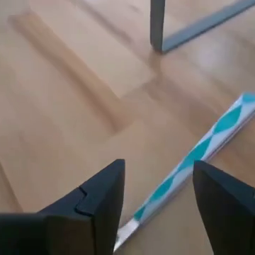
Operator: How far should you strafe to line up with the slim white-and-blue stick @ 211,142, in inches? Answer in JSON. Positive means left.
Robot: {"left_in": -1.3}
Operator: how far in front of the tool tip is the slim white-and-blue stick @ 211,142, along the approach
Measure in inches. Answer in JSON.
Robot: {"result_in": 1.3}
